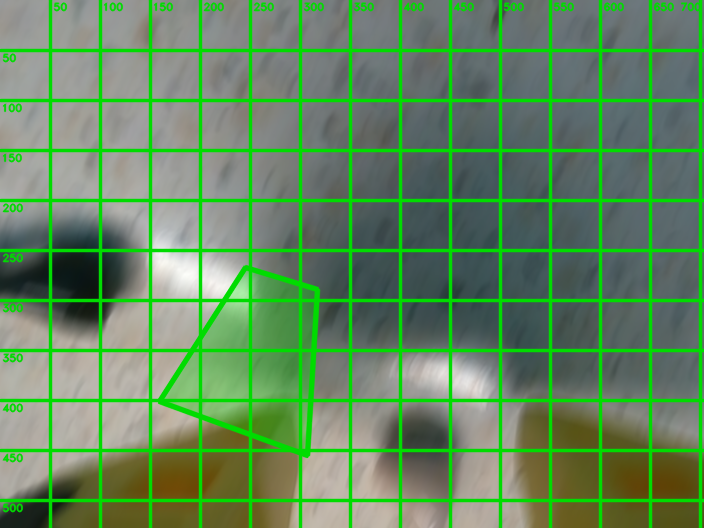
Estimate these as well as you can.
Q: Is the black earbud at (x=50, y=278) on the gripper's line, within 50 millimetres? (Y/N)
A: N
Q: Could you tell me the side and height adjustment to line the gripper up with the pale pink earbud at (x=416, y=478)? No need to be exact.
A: right by 2 millimetres, down by 16 millimetres
